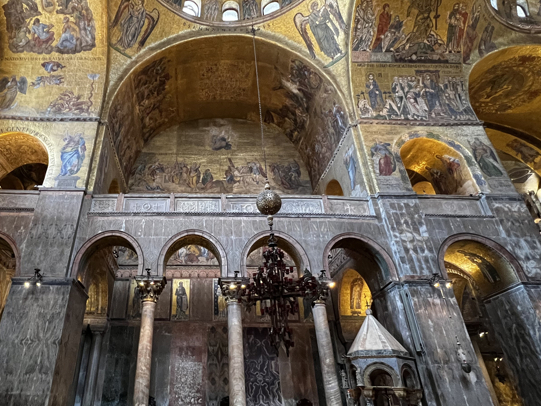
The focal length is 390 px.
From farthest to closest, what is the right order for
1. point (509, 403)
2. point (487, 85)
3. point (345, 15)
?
point (509, 403)
point (487, 85)
point (345, 15)

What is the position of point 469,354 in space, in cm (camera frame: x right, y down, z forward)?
(485, 375, 1099)

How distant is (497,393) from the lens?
65.6 ft

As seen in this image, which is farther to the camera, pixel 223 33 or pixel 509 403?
pixel 509 403

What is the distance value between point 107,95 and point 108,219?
4.73 metres

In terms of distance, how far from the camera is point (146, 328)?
10.4m

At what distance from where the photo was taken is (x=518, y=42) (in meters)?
15.3

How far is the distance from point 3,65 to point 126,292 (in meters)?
9.71

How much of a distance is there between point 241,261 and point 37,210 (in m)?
6.27

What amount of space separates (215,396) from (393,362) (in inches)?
268

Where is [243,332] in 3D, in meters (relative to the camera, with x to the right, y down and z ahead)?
(-1.18, 4.93, 15.33)

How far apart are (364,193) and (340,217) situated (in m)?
1.37

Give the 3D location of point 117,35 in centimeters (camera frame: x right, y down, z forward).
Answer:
(-562, -614, 1322)

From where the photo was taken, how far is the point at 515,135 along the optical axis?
19.0 metres

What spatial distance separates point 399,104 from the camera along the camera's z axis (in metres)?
14.7

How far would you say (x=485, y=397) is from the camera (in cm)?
1072

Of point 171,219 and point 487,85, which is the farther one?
point 487,85

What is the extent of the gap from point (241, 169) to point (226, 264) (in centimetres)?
712

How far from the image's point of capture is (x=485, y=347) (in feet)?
64.4

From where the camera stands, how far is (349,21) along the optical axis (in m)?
14.0

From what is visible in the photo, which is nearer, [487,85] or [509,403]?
[487,85]

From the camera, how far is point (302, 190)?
1792 cm

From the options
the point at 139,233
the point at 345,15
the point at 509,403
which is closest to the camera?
the point at 139,233
